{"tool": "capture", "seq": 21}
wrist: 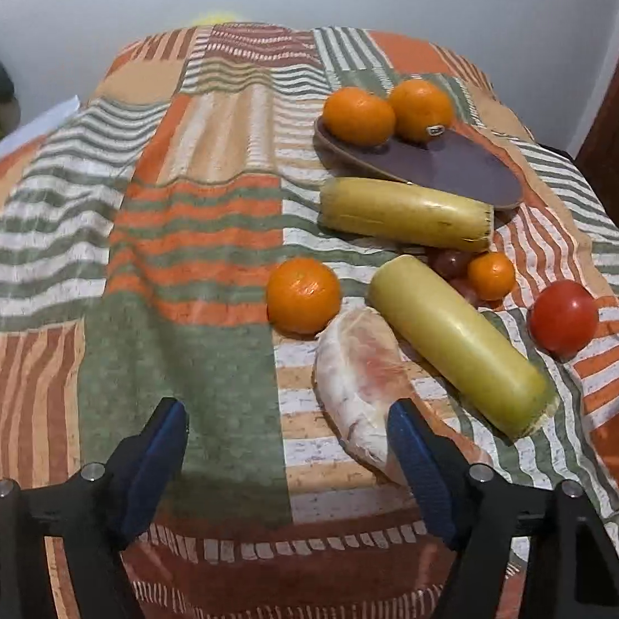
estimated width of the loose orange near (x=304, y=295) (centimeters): 4
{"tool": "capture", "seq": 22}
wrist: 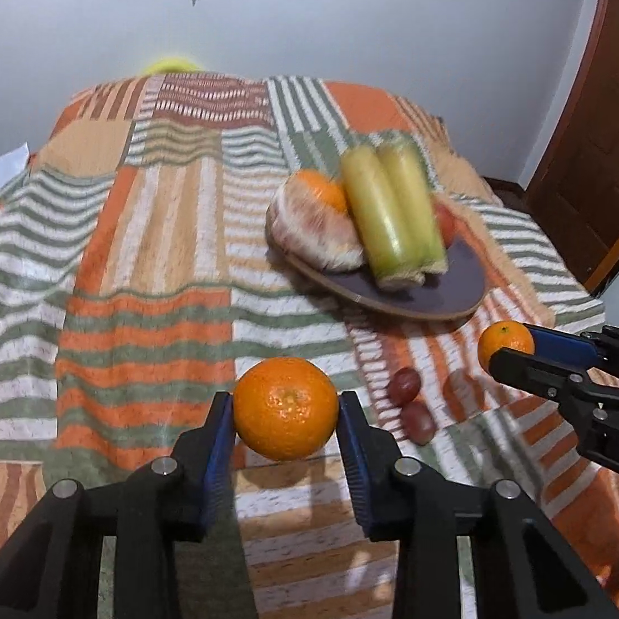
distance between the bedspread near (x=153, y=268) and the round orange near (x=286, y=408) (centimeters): 17
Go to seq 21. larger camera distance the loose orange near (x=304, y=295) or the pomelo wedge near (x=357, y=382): loose orange
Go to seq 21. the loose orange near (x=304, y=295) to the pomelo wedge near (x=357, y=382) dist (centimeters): 5
